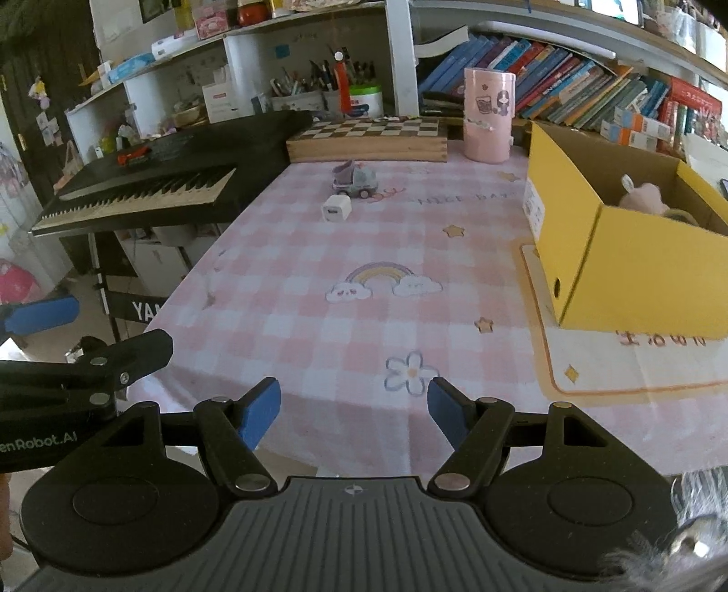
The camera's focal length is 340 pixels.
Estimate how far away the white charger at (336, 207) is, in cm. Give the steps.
True span ≈ 3.7 cm
Opposite edges: (321, 207), (351, 207)
Apparent span = 351 − 321 = 30 px
Depth = focal length × true span ÷ apparent span = 340 × 3.7 ÷ 30 = 41.9 cm
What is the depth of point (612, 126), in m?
0.50
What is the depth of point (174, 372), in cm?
28.3
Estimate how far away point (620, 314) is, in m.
0.22
